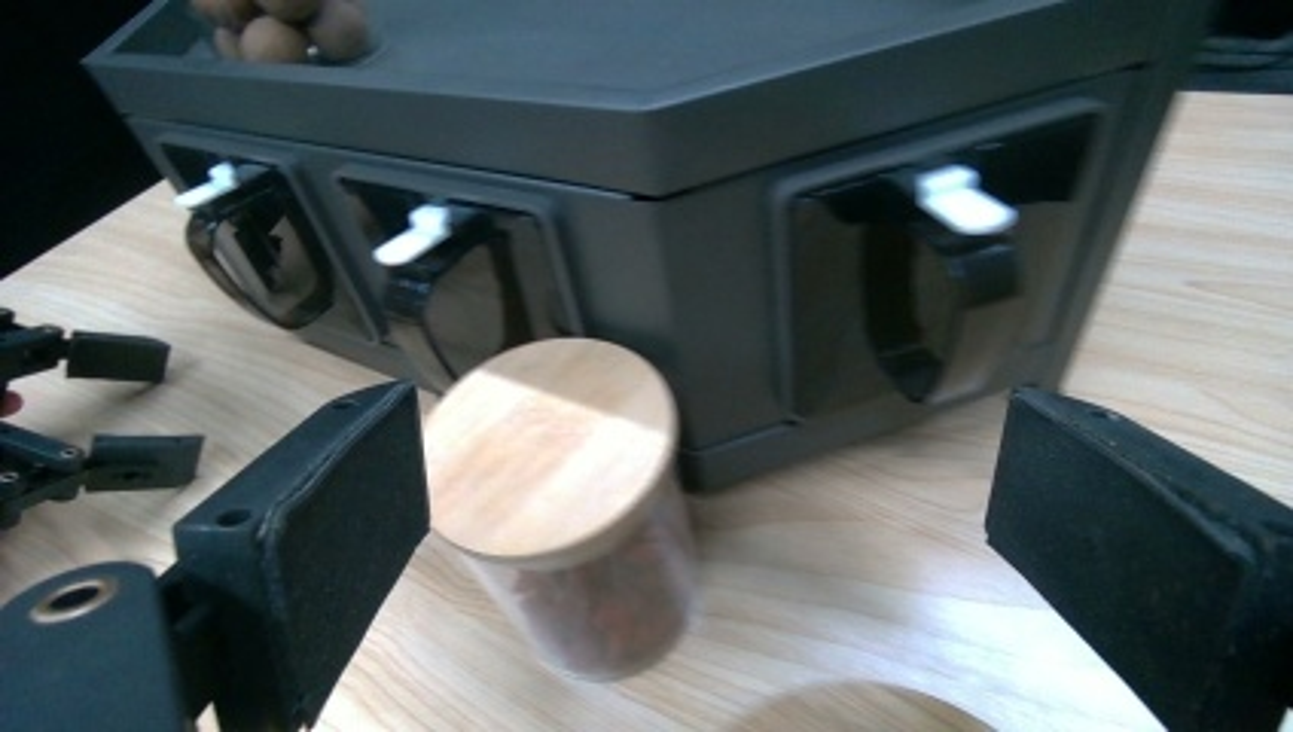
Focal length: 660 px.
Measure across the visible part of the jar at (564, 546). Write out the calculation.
True span ≈ 10.1 cm
Edge pixels: (538, 344), (582, 676)
Span in the image = √((582 − 538)² + (676 − 344)²) = 335 px
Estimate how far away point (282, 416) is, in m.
0.317
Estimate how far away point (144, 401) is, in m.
0.341
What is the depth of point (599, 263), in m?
0.172
